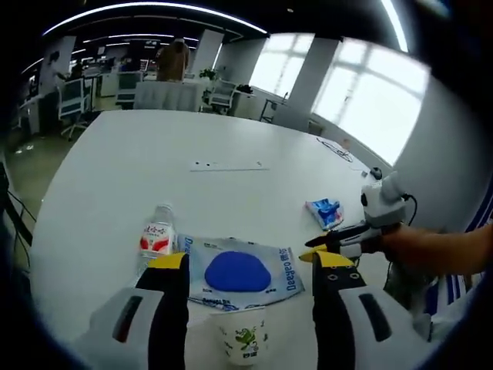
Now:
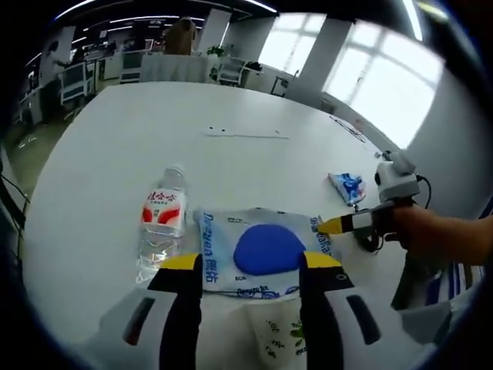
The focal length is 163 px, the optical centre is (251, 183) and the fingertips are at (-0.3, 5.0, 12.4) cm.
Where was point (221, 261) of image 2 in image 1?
[195, 276]
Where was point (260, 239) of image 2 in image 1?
[230, 263]
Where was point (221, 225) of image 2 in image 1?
[198, 248]
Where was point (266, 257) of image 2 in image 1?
[232, 276]
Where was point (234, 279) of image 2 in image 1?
[202, 290]
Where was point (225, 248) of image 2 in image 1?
[199, 266]
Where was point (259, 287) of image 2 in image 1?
[222, 300]
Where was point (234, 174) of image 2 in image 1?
[215, 207]
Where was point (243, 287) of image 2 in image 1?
[208, 298]
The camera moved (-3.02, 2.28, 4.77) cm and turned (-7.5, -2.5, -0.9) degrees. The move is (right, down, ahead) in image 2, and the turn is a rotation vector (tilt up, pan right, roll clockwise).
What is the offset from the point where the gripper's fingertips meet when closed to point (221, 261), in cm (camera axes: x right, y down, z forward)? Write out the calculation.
Same point in image 1: (195, 276)
Lens distortion: too large to triangulate
Depth ≈ 17.7 cm
Right of the camera ≈ -3.5 cm
Down from the camera ≈ 9.4 cm
Offset = (right, down, depth) - fingertips = (-3.5, 9.4, 17.7) - (-0.3, 5.0, 12.4) = (-3.2, 4.4, 5.3) cm
Between the fingers? no
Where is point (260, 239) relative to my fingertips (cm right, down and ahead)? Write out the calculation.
Same point in image 1: (230, 263)
Lens distortion: too large to triangulate
Depth ≈ 21.5 cm
Right of the camera ≈ 1.3 cm
Down from the camera ≈ 7.7 cm
Offset = (right, down, depth) - fingertips = (1.3, 7.7, 21.5) - (-0.3, 5.0, 12.4) = (1.6, 2.7, 9.1) cm
Between the fingers? no
